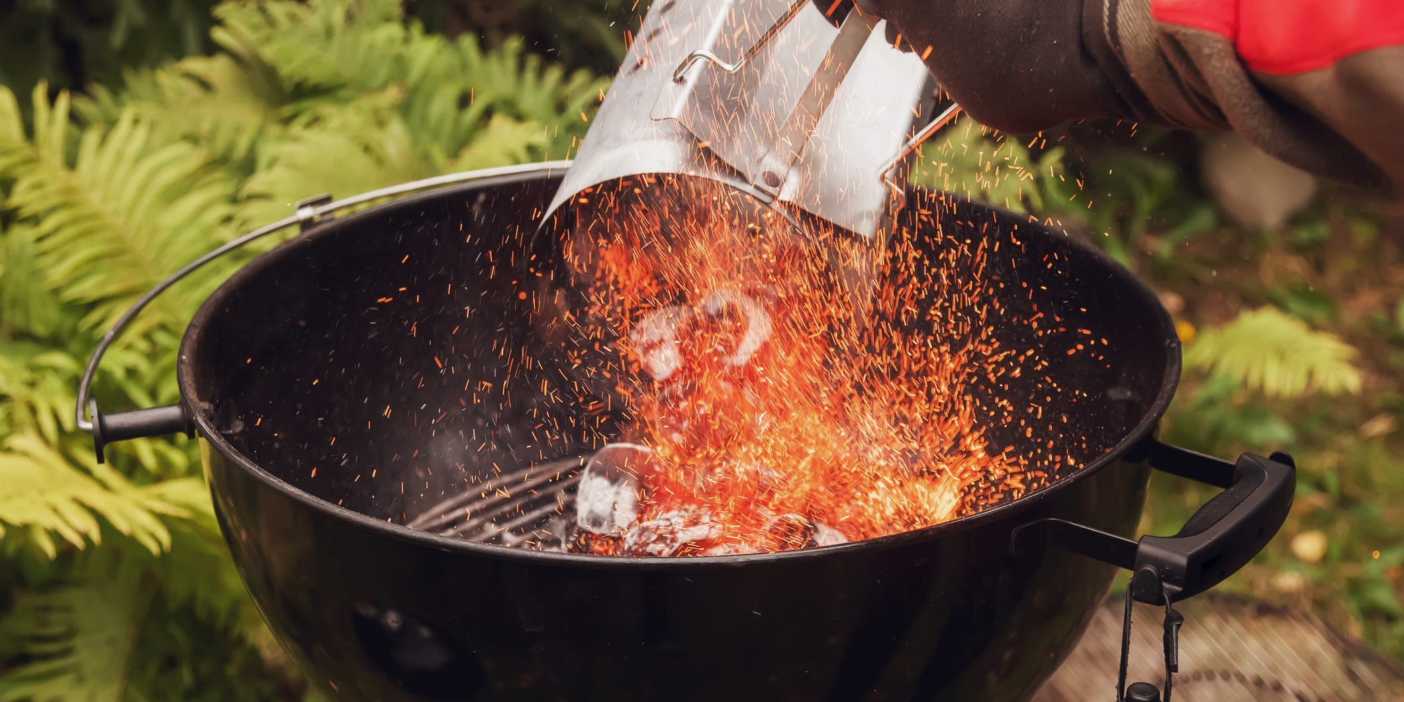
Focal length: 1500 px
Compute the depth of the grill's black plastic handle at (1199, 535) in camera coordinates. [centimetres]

Depth: 75.4cm.

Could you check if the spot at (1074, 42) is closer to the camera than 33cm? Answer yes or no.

No

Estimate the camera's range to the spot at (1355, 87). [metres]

I'd estimate 0.670m.

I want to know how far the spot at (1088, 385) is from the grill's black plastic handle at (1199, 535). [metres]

The distance is about 0.281m.

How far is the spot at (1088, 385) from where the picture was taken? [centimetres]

Approximately 102.7cm.

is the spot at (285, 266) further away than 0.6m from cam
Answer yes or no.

Yes

